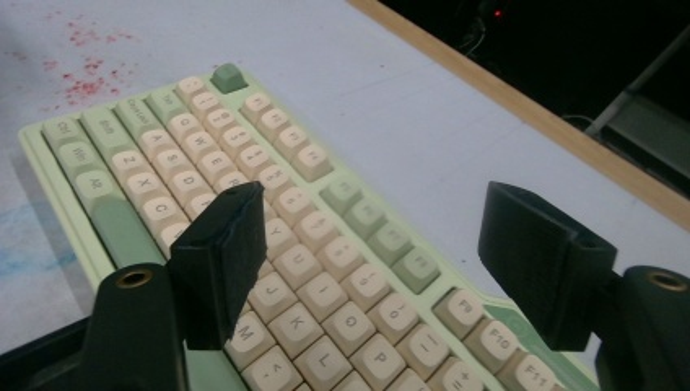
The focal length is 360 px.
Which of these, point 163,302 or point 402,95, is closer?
point 163,302

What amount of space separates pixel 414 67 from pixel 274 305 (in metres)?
0.318

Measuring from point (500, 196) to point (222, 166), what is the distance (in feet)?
0.495

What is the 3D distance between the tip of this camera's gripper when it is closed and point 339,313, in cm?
6.3

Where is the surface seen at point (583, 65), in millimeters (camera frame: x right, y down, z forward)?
(940, -509, 1380)

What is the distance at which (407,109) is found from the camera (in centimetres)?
33.0

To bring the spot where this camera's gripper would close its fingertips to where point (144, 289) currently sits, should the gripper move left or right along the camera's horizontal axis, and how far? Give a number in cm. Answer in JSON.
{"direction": "left", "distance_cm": 4.4}

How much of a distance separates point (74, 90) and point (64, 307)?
169 millimetres

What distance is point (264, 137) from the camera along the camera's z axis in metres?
0.222

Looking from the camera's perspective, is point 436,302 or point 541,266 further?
point 436,302

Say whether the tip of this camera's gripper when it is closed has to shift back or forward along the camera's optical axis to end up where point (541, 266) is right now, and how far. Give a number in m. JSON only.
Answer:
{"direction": "back", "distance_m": 0.036}

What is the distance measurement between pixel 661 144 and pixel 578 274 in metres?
1.641

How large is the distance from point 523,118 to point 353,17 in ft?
0.770

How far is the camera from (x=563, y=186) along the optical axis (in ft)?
0.999

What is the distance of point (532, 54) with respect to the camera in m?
1.517

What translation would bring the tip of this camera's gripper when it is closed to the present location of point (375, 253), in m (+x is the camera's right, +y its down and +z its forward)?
(0.007, 0.023, 0.070)

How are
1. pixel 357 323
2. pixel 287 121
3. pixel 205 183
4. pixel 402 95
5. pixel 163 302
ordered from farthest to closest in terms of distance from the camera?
pixel 402 95, pixel 287 121, pixel 205 183, pixel 357 323, pixel 163 302

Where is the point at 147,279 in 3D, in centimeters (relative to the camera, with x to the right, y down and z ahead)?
(-3.7, 1.6, 6.5)

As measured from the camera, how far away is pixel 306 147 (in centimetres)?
20.9

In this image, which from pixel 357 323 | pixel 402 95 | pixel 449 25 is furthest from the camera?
pixel 449 25

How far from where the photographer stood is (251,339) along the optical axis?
142mm

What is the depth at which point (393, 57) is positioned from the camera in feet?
1.281

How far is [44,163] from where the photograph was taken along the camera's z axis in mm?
183

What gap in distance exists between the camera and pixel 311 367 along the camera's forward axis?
0.458ft

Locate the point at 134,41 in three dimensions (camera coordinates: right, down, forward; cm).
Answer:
(-18.3, -13.4, 30.5)

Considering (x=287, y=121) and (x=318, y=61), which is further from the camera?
(x=318, y=61)

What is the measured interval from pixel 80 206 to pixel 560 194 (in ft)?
1.100
